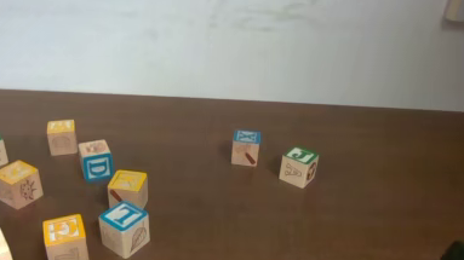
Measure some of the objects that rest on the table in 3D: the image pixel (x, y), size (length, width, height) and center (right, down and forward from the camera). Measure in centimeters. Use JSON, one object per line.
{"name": "wooden alphabet block", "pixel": [125, 229], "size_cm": [3.1, 2.9, 3.2], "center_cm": [-9.1, 8.7, 32.7]}

